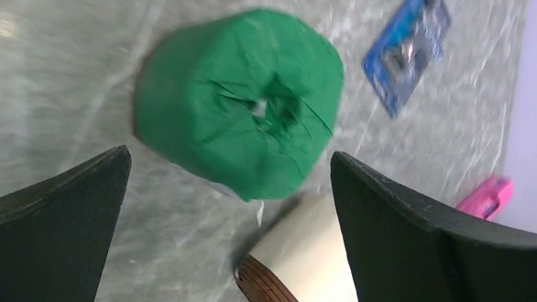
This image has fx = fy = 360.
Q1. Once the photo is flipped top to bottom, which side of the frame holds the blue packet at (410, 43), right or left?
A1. right

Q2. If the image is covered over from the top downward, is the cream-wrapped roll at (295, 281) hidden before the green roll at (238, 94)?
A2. no

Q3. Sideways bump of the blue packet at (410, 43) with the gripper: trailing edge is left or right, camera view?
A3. left

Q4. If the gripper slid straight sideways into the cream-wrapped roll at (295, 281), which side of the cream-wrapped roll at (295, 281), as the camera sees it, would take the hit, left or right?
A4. left

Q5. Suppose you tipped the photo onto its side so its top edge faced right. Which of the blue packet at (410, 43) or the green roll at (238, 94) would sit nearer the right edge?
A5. the blue packet

